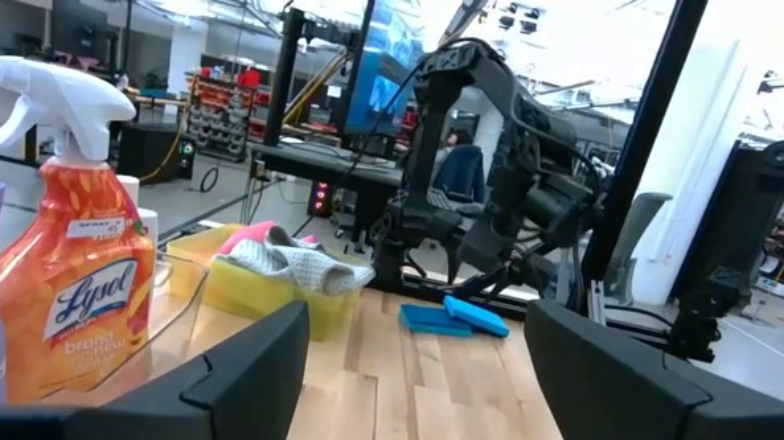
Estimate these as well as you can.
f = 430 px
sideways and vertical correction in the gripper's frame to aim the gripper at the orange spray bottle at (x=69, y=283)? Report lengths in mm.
You'd move 232 millimeters to the left and 75 millimeters down.
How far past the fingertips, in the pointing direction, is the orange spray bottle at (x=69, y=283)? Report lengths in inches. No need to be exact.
Approximately 7 inches.
